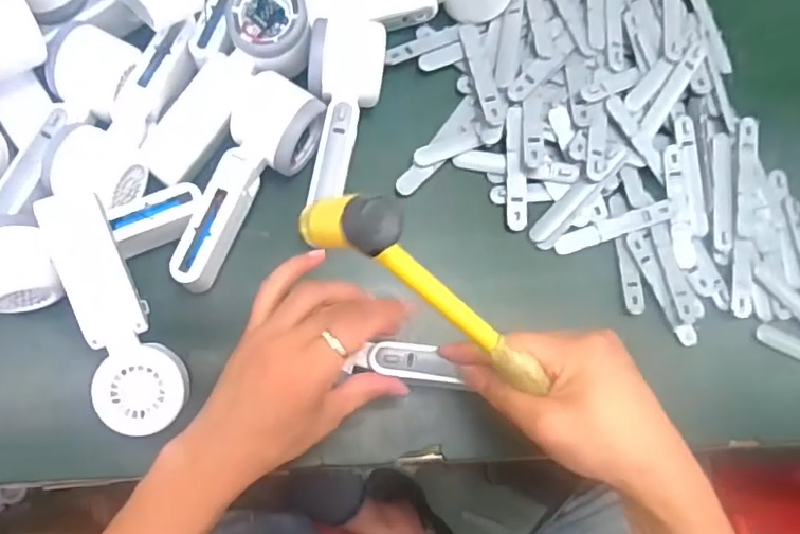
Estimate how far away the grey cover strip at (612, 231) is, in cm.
46.6
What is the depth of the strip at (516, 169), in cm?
46.5
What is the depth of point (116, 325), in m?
0.382
